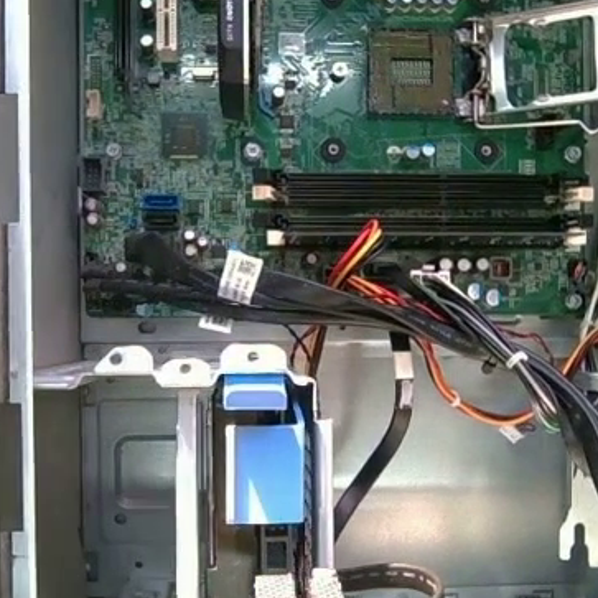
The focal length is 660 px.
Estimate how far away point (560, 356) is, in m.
0.324
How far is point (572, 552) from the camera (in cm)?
28.0
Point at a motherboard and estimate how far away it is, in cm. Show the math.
Pixel: (279, 83)
Edges: (83, 126), (572, 126)
Size in the image = 572 - 83 = 489 px
Real size ~ 23.5 cm
Depth = focal length * real size / size in the image = 660 * 23.5 / 489 = 31.7 cm
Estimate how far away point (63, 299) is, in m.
0.281
